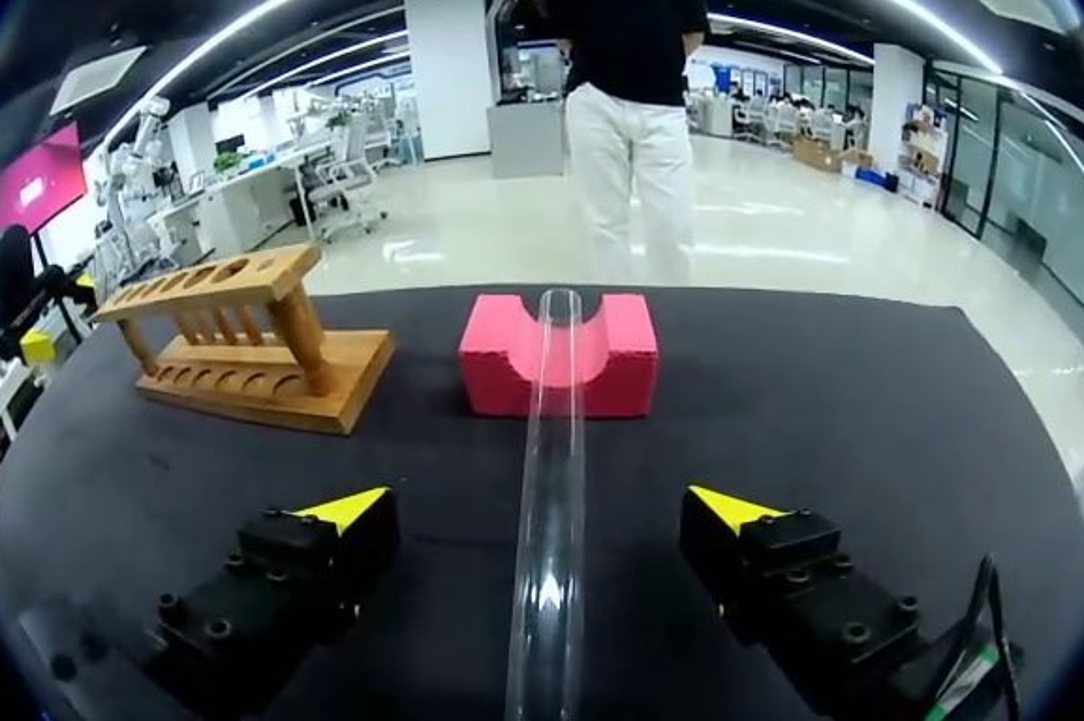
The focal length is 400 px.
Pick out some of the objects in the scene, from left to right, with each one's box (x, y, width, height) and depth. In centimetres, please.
1. wooden test tube rack: [96, 246, 299, 188]; 21.3 cm
2. white desk: [150, 141, 183, 116]; 256.7 cm
3. white office chair: [308, 115, 79, 129]; 266.4 cm
4. white office chair: [364, 113, 38, 60]; 409.6 cm
5. pink foam block: [460, 295, 198, 124]; 16.1 cm
6. white desk: [701, 96, 34, 41]; 482.4 cm
7. white office chair: [733, 100, 30, 43]; 489.1 cm
8. white office chair: [746, 96, 22, 49]; 474.0 cm
9. white office chair: [765, 101, 33, 47]; 445.5 cm
10. cardboard box: [793, 135, 49, 38]; 411.2 cm
11. white office chair: [810, 111, 24, 34]; 403.4 cm

